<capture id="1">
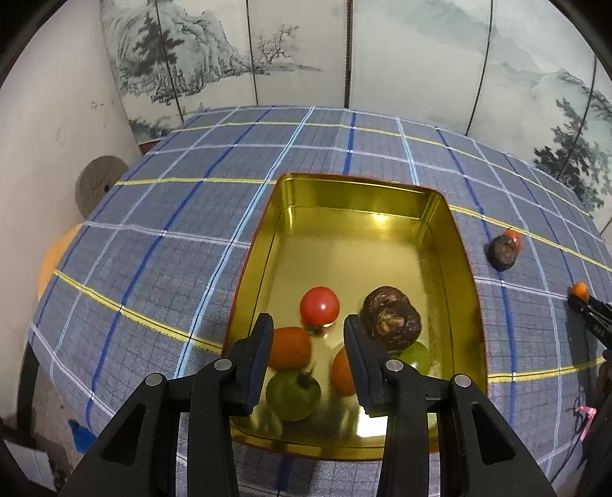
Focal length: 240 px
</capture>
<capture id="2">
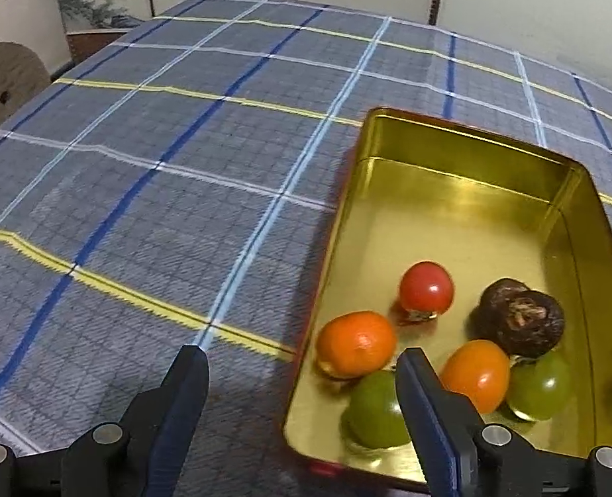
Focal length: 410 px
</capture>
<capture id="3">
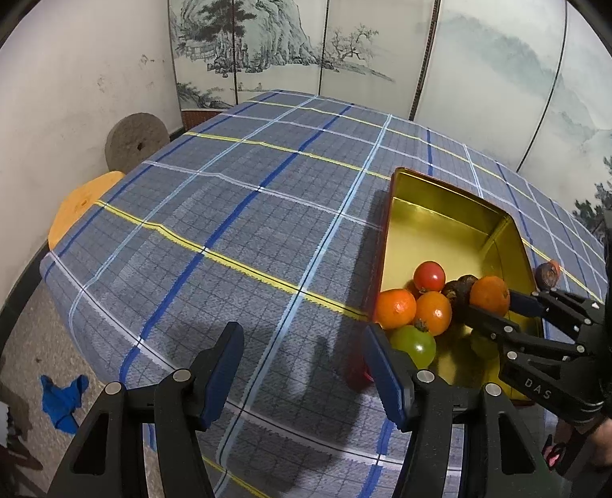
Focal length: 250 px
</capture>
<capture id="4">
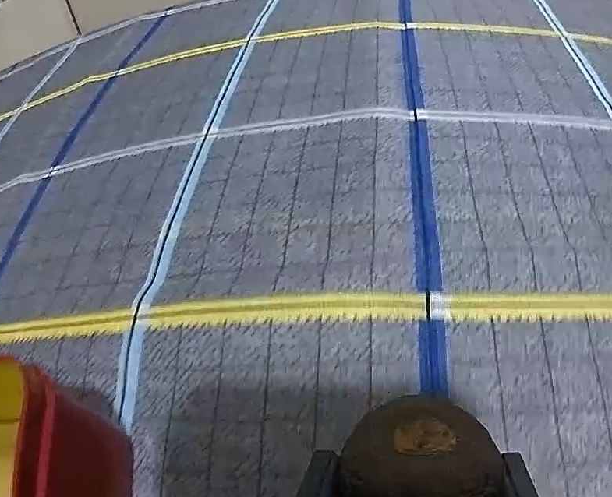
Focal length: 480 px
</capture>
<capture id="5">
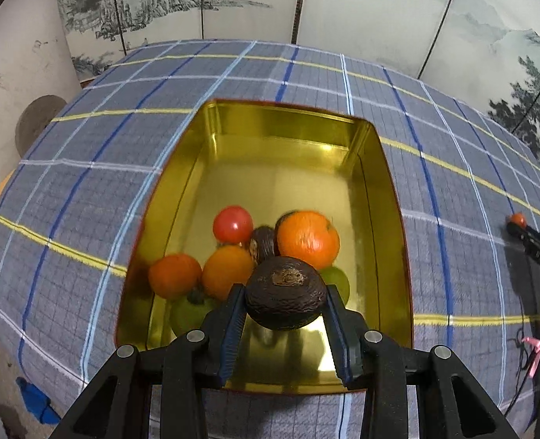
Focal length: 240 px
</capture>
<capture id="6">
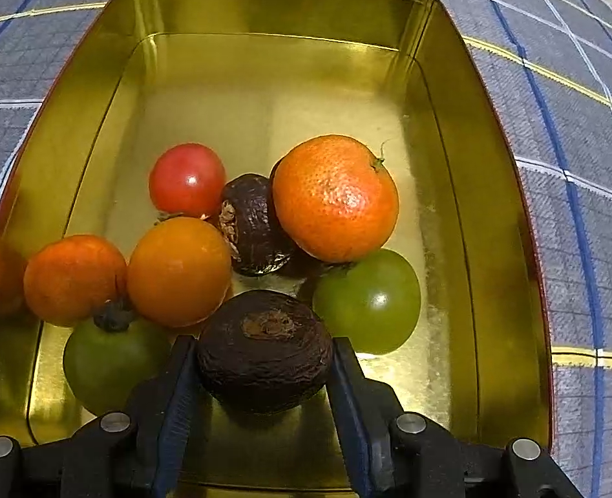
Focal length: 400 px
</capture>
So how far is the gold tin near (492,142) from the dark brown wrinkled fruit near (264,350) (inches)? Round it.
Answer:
5in
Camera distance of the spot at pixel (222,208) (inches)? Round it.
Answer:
5in
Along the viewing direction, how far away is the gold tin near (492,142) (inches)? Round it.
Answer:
6in
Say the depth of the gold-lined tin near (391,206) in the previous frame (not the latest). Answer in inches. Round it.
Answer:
7in
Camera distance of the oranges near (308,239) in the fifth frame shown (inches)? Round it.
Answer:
5in
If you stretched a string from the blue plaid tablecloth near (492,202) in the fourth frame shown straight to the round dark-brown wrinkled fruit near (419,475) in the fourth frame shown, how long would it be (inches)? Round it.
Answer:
5in
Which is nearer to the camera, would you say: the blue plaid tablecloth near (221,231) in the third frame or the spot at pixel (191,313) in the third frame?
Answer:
The spot at pixel (191,313) in the third frame
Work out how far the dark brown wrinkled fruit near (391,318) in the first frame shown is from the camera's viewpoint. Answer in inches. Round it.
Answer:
6in
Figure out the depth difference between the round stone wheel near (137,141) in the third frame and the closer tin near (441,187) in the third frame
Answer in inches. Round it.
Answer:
34in
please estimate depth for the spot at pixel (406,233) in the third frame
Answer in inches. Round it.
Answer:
10in
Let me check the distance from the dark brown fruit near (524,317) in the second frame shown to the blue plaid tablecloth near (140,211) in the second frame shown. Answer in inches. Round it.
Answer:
10in
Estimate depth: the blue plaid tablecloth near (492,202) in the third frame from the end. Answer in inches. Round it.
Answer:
7in
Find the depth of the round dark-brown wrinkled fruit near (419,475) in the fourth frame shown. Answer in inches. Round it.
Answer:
3in
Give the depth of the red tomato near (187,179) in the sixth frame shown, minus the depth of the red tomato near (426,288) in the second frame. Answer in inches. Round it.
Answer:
-3in
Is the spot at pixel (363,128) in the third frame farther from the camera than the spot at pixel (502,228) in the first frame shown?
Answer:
Yes
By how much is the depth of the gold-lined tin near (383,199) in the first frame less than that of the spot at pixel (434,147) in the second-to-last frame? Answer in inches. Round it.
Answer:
2in
